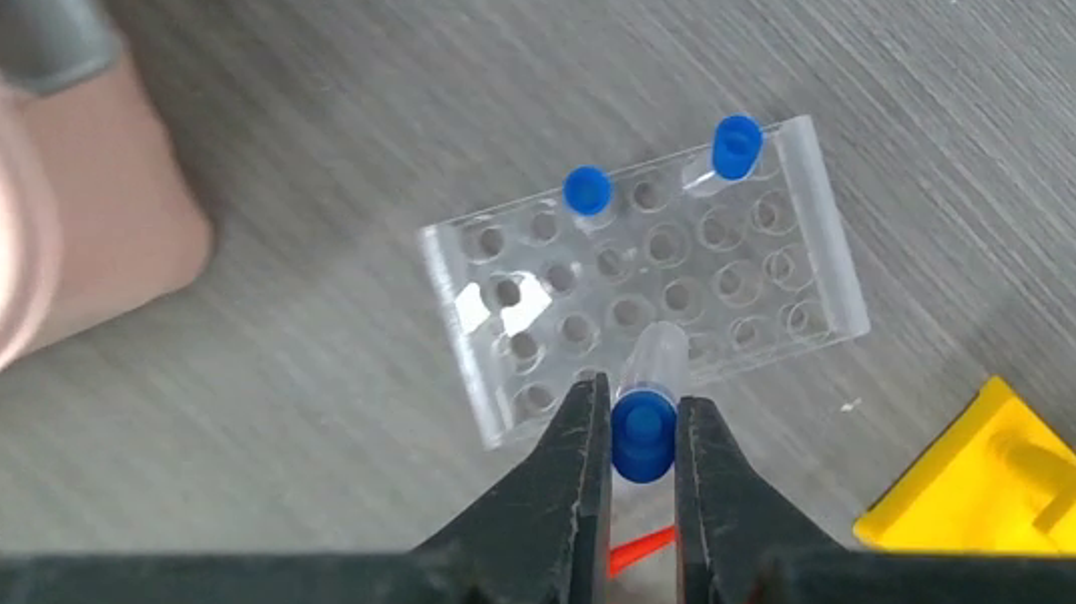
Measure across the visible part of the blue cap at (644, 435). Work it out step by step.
Actual size ~ 1.4 cm
Opposite edges: (644, 390), (644, 482)
Size in pixels = 482 - 390 = 92 px
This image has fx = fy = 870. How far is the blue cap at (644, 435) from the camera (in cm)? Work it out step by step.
Distance from the camera = focal length * actual size / size in pixels = 870 * 1.4 / 92 = 13.2 cm
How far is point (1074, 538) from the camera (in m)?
0.24
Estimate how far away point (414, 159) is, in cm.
31.0
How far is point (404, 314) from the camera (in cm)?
31.3
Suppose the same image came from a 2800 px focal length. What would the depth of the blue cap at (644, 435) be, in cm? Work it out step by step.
Distance from the camera = focal length * actual size / size in pixels = 2800 * 1.4 / 92 = 42.6 cm
